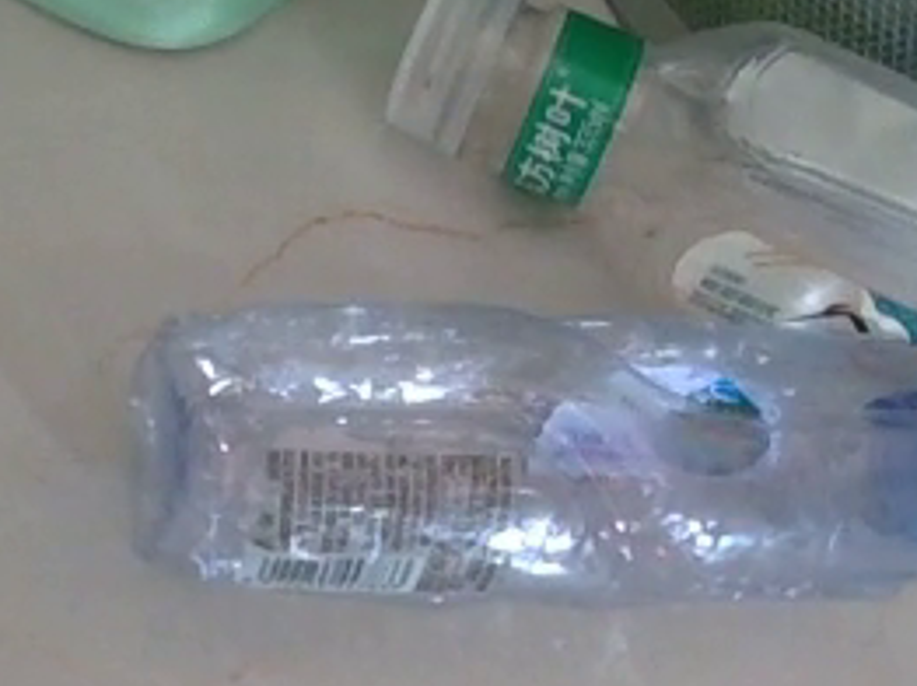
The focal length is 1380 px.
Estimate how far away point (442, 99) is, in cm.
30.3
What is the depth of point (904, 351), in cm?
28.2
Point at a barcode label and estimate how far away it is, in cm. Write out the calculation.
Location: (348, 519)
Edge pixels: (259, 515), (500, 528)
Span in the image = √((500 − 259)² + (528 − 515)²) = 241 px
Physical span ≈ 4.0 cm
Depth = focal length × physical span ÷ span in the image = 1380 × 4.0 ÷ 241 = 22.9 cm
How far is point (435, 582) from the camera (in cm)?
23.3
